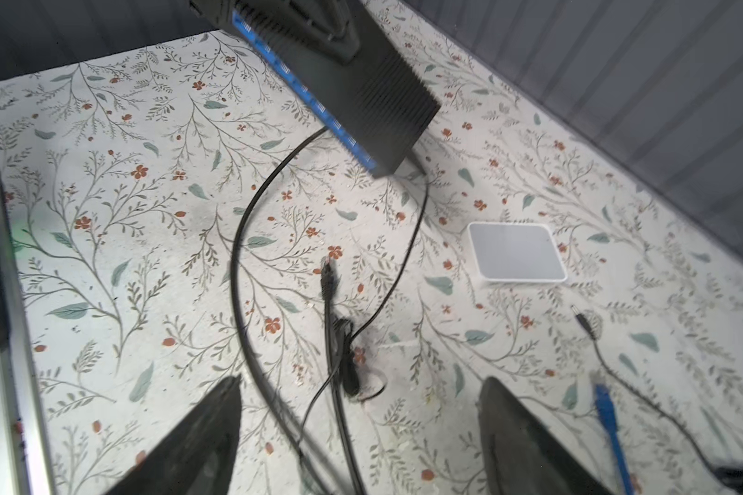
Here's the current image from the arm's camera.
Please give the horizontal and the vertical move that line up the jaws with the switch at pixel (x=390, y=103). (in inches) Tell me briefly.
0.9 inches right and 2.2 inches up.

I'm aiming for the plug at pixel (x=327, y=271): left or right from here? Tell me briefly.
Left for the plug at pixel (x=327, y=271).

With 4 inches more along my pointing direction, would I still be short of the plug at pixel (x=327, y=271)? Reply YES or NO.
YES

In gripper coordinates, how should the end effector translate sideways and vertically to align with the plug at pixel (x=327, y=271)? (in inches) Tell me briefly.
Move 1.3 inches left and 4.3 inches down.

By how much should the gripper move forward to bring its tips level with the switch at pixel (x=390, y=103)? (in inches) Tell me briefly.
That'd be 6.2 inches.

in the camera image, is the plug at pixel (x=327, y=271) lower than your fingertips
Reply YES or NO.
NO.

